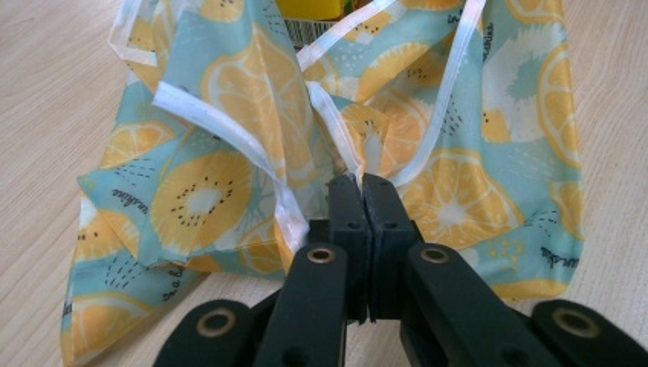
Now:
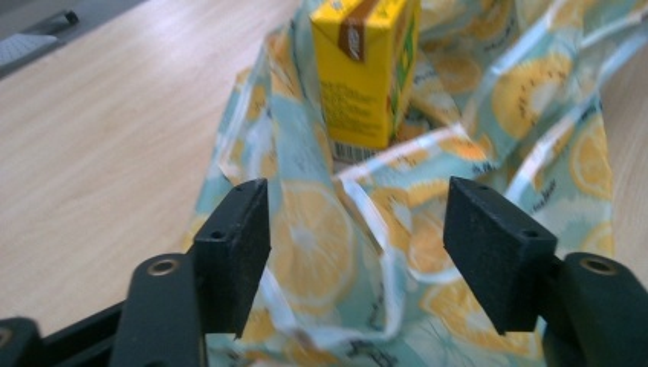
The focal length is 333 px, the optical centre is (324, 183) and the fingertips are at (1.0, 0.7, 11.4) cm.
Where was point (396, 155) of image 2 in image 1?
[353, 24]
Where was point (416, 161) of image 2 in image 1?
[378, 26]
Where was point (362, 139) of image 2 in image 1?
[311, 9]
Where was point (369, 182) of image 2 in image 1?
[327, 68]
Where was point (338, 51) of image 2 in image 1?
out of view
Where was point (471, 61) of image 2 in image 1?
out of view
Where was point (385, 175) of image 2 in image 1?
[345, 52]
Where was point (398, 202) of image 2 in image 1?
[365, 82]
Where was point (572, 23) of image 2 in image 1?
out of view
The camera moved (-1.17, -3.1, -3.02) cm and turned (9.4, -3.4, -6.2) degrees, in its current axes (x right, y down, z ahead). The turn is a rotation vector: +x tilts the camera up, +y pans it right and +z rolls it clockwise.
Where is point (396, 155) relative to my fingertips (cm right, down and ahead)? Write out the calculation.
Same point in image 1: (353, 24)
Lens distortion: small
With the camera's turn undone = (353, 24) rotated by (-9.4, 3.4, 6.2) degrees = (384, 90)
Disparity in y = 90 - 155 = -65 px
Pixels from centre = 90 - 183 = -93 px
Depth = (focal length * move down - pixels from centre * move ahead) / disparity = (333 * (-3.1) - (-93) * (-3.02)) / (-65) = (-1032.3 - 280.86) / (-65) = -1313.16 / (-65) = 20.2 cm
Right of the camera = (x - centre x) * depth / focal length = (396 - 324) * 20.2 / 333 = 4.4 cm
Down from the camera = (y - centre y) * depth / focal length = (155 - 183) * 20.2 / 333 = -1.7 cm
Offset = (right, down, depth) - fingertips = (4.4, -1.7, 20.2) - (1.0, 0.7, 11.4) = (3.4, -2.4, 8.8) cm
Between the fingers? no
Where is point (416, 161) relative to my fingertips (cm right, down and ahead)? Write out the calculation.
Same point in image 1: (378, 26)
Lens distortion: small
With the camera's turn undone = (378, 26) rotated by (-9.4, 3.4, 6.2) degrees = (408, 94)
Disparity in y = 94 - 161 = -67 px
Pixels from centre = 94 - 183 = -89 px
Depth = (focal length * move down - pixels from centre * move ahead) / disparity = (333 * (-3.1) - (-89) * (-3.02)) / (-67) = (-1032.3 - 268.78) / (-67) = -1301.08 / (-67) = 19.4 cm
Right of the camera = (x - centre x) * depth / focal length = (416 - 324) * 19.4 / 333 = 5.4 cm
Down from the camera = (y - centre y) * depth / focal length = (161 - 183) * 19.4 / 333 = -1.3 cm
Offset = (right, down, depth) - fingertips = (5.4, -1.3, 19.4) - (1.0, 0.7, 11.4) = (4.4, -2.0, 8.0) cm
Between the fingers? no
